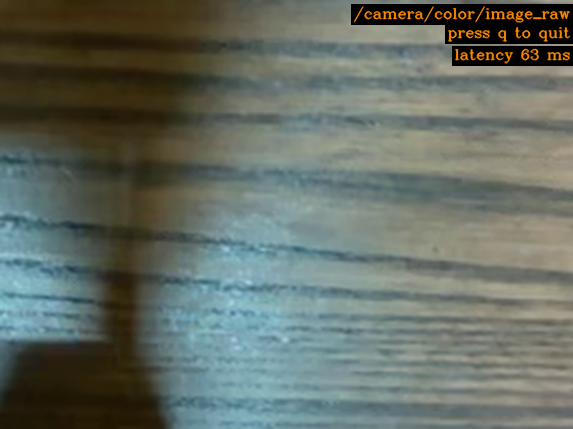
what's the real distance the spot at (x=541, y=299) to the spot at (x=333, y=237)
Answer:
Around 2.8 cm.
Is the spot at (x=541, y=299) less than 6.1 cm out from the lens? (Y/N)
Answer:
N.
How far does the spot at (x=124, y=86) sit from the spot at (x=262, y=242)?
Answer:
Around 2.6 cm.
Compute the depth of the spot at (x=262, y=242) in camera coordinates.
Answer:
Around 9.8 cm.
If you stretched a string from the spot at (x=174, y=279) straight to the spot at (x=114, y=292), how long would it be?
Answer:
Around 0.8 cm.
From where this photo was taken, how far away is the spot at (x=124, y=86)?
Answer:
Around 8.4 cm.
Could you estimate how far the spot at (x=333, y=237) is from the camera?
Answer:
Around 9.9 cm.
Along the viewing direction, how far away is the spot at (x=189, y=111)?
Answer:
Around 8.7 cm.
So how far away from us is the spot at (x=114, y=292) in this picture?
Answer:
Around 9.8 cm.
